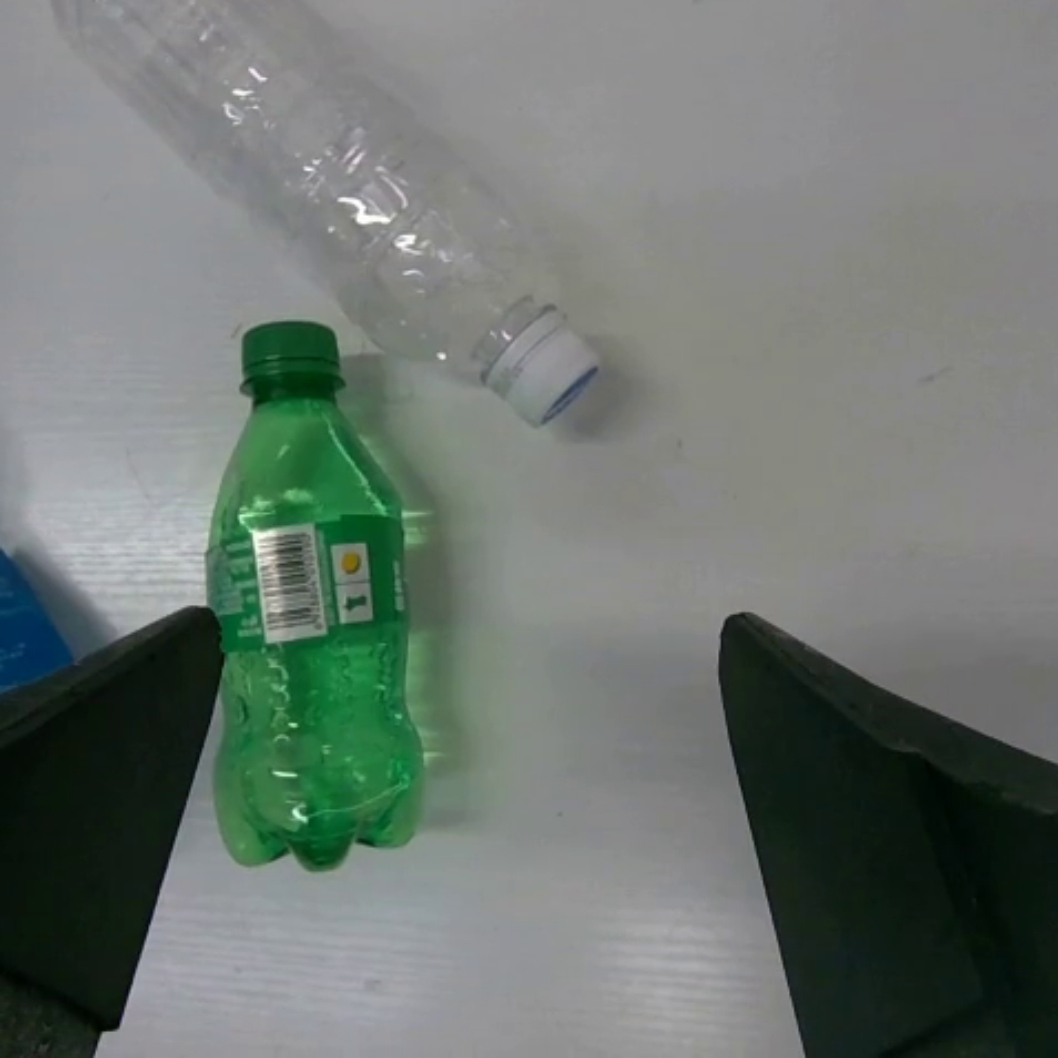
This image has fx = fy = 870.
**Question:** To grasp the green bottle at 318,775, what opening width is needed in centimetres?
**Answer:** ~5.5 cm

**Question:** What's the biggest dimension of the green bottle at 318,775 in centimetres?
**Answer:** ~15.8 cm

